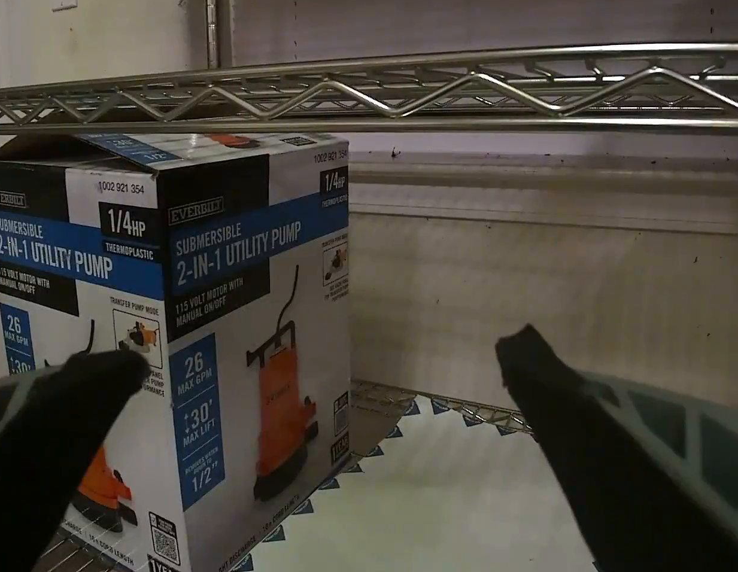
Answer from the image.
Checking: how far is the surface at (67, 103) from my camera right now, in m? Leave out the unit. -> 0.326
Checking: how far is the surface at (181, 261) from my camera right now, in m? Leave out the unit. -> 0.360
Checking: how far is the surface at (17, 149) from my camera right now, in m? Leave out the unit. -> 0.412
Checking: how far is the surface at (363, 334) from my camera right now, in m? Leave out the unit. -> 0.874
